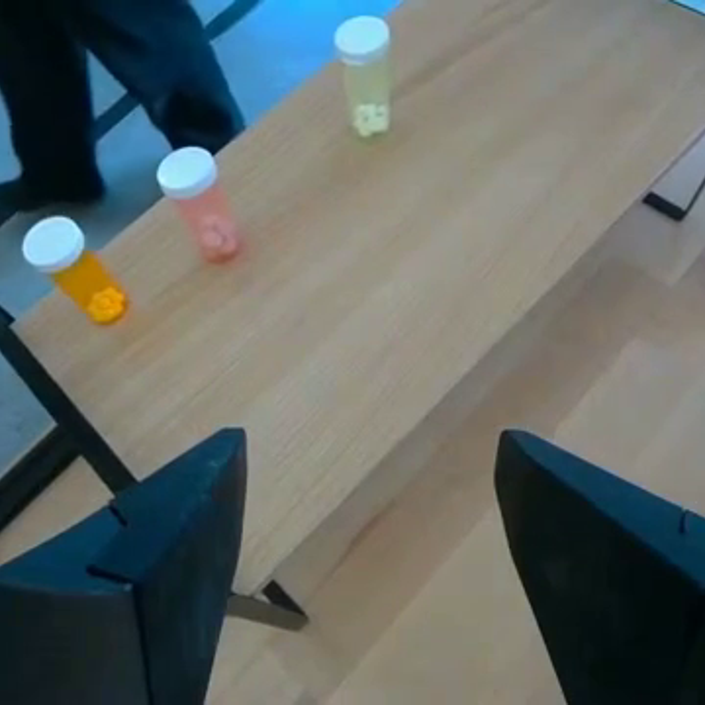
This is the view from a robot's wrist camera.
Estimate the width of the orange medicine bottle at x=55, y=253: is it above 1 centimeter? yes
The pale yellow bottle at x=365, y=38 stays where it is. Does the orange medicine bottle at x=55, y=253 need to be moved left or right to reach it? right
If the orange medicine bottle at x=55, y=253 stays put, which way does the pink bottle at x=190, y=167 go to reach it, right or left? left
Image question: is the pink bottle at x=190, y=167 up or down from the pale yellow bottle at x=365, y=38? down
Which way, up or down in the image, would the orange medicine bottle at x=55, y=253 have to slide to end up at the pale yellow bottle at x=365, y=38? up
